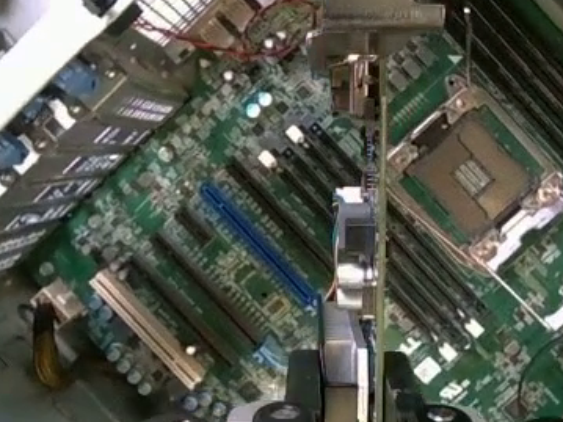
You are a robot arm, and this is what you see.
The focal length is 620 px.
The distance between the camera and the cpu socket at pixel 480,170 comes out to 13.6 inches.
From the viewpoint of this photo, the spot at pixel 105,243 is 14.5 inches away.
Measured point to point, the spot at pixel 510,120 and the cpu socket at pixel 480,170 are 1.3 inches apart.
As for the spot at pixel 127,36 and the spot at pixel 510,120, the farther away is the spot at pixel 510,120.
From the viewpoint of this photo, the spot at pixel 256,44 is 13.7 inches away.
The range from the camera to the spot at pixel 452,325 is 13.9 inches.
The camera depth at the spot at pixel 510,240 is 13.4 inches.
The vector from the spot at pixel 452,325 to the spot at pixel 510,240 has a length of 2.3 inches.
